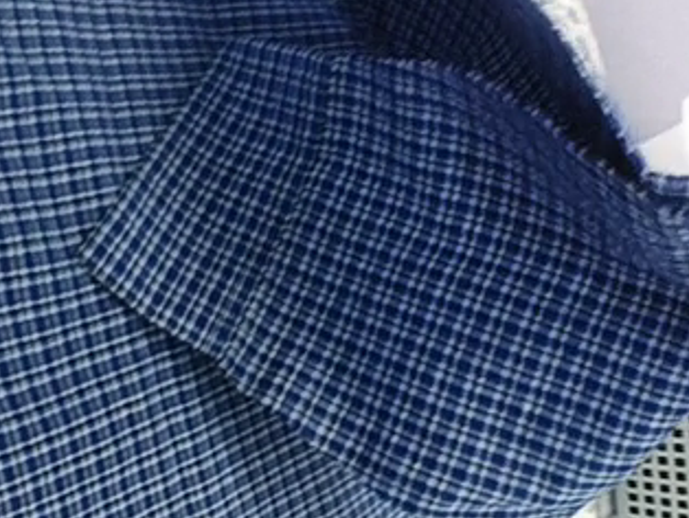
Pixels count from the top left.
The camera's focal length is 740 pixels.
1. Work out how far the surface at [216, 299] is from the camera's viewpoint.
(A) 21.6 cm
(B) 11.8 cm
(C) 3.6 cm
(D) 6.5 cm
A
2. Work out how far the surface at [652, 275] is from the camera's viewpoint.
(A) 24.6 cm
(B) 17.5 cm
B
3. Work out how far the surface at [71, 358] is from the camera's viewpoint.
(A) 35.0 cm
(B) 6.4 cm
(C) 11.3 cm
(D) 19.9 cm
D
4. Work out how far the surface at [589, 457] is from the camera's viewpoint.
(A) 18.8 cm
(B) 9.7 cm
A
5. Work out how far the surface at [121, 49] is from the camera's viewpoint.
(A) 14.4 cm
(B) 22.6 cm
B
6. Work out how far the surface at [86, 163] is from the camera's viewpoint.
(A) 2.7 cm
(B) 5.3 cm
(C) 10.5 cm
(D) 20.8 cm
D
